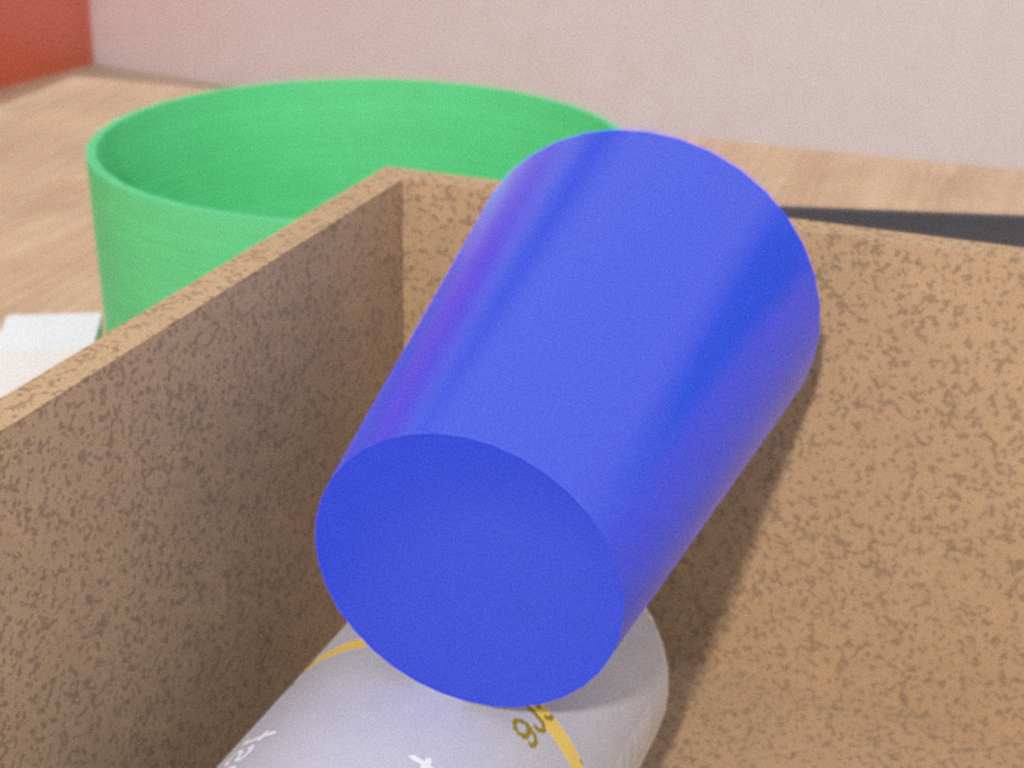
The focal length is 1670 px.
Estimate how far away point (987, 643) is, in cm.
38.8
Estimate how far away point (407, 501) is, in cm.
27.3
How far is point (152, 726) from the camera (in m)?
0.33
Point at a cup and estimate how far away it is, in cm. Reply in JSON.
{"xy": [567, 415], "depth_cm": 27.0}
